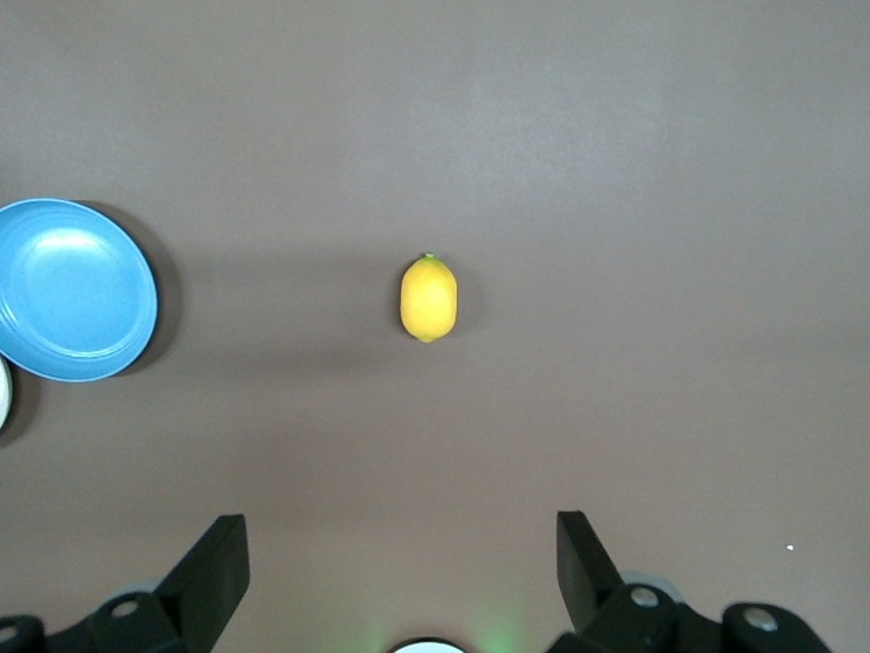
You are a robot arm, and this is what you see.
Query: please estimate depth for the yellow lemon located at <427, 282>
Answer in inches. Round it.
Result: That's 21 in.
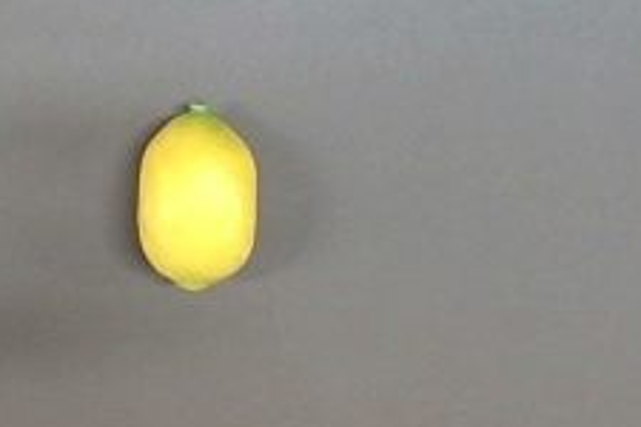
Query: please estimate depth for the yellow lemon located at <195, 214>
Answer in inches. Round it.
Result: That's 21 in.
